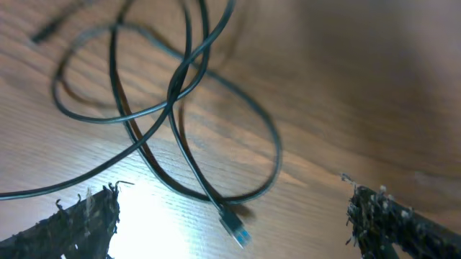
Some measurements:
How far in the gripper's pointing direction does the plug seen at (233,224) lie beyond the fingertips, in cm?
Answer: About 8.7 cm.
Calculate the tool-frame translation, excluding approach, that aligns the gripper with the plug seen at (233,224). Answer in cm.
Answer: 0.4 cm to the right / 9.9 cm down.
